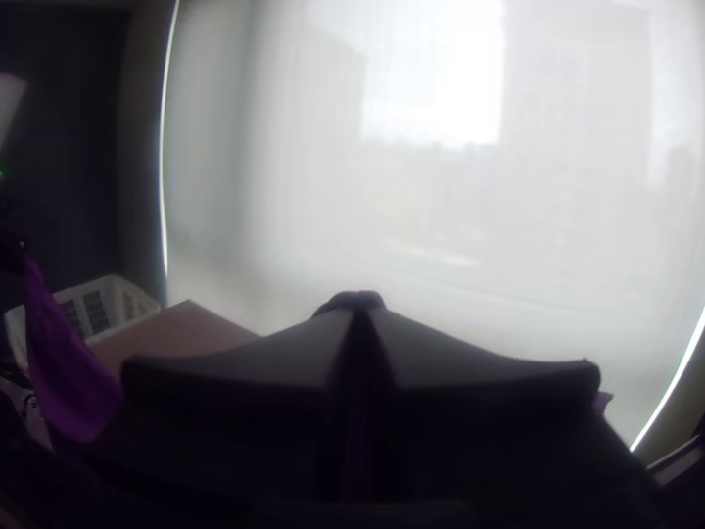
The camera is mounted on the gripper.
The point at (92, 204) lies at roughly 138 cm from the camera.
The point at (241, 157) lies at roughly 96 cm from the camera.
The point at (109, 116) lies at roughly 131 cm from the camera.
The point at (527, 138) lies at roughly 60 cm from the camera.
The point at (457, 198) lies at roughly 71 cm from the camera.
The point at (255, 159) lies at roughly 94 cm from the camera.
